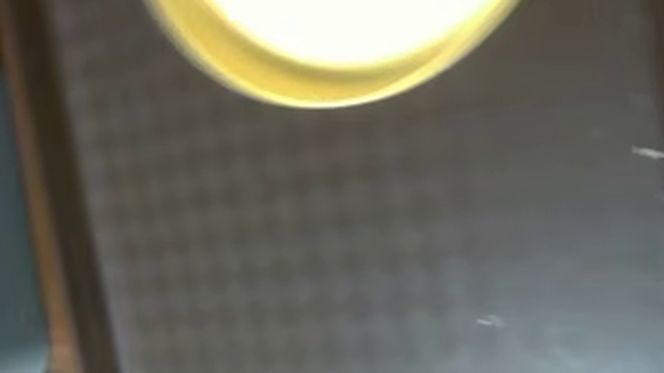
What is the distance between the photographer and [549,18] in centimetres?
23.6

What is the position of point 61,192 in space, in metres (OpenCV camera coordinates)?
(-0.132, 0.003, 0.380)

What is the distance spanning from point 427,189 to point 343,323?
0.069 metres

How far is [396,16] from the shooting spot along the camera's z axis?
26.5cm

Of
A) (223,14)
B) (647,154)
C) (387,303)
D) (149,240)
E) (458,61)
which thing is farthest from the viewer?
(149,240)

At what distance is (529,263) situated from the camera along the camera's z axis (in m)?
0.250

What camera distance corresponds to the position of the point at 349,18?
277 mm

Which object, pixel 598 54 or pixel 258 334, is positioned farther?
pixel 258 334

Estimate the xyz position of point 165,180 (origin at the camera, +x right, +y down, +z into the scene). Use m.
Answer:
(-0.074, -0.002, 0.341)

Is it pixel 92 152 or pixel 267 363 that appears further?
pixel 92 152

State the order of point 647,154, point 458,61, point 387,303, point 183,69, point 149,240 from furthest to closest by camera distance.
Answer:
point 149,240
point 183,69
point 387,303
point 458,61
point 647,154

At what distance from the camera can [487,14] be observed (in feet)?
0.774

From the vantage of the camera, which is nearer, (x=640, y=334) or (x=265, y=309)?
(x=640, y=334)

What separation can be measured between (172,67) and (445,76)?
0.433 ft

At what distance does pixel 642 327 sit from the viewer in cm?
23.0

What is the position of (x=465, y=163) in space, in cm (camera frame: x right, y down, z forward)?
(4.9, -0.9, 25.9)

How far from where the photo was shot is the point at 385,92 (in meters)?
0.252

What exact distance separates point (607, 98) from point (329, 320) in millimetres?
144

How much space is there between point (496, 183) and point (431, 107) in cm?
3.7

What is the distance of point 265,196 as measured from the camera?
0.311 m

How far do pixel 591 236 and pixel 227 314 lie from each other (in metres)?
0.169

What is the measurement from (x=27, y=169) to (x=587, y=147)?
0.951ft

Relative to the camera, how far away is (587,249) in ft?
0.779
